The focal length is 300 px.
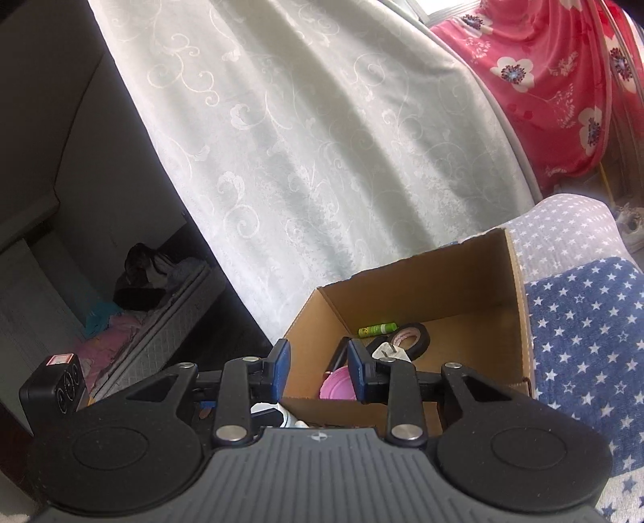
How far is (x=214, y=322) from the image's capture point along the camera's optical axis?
224.9cm

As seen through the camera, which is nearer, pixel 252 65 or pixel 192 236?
pixel 252 65

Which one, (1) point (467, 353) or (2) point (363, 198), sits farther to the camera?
(2) point (363, 198)

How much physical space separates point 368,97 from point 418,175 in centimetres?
32.1

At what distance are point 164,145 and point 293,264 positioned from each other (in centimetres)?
38.7

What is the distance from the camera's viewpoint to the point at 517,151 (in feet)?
2.96

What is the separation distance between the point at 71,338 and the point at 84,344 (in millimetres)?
1450

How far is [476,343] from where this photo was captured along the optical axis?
329 mm

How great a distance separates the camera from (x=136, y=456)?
43 mm

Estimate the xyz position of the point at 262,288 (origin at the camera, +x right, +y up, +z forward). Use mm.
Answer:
(-117, -29, 608)

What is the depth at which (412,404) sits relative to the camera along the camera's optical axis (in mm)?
68

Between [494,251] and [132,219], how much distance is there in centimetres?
295.0

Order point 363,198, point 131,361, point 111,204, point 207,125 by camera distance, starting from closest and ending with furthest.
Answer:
point 207,125, point 363,198, point 131,361, point 111,204

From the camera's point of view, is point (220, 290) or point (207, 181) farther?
point (220, 290)

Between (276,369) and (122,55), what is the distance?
65.3 centimetres

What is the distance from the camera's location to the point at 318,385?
425 millimetres

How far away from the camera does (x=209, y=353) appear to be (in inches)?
80.20

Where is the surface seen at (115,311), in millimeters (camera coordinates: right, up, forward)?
(-1675, -307, 2042)

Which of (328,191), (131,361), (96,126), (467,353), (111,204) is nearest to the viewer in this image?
(467,353)

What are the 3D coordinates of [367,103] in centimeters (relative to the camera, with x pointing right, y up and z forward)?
(15.5, 55.2, 85.5)

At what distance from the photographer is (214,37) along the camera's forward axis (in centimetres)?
51.2

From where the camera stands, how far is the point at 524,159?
36.36 inches

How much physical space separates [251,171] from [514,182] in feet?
3.09
